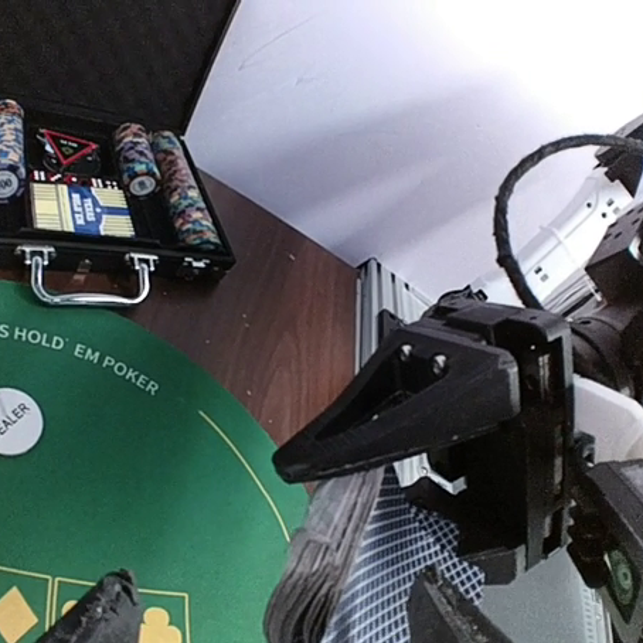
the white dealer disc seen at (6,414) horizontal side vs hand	Left.
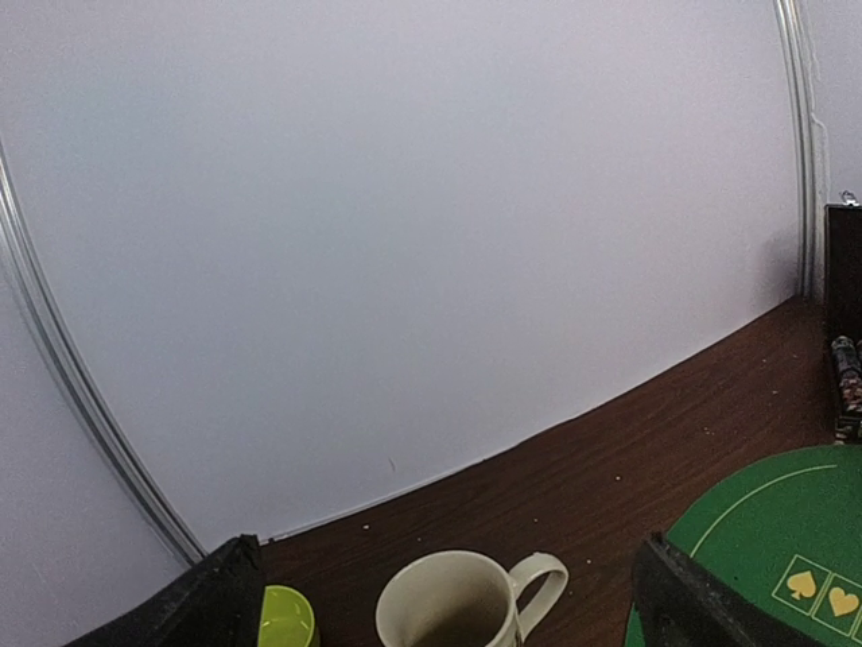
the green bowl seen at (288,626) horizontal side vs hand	Left.
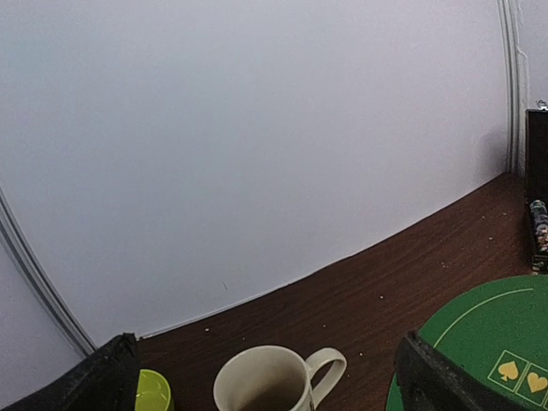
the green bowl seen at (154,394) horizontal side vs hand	Left.
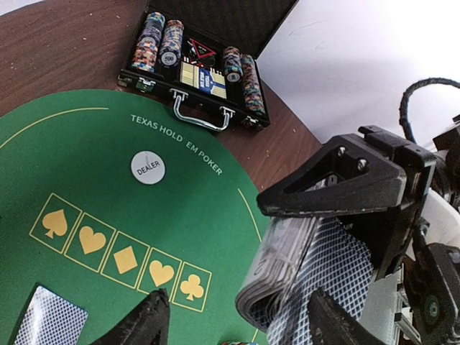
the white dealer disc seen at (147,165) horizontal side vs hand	Left.
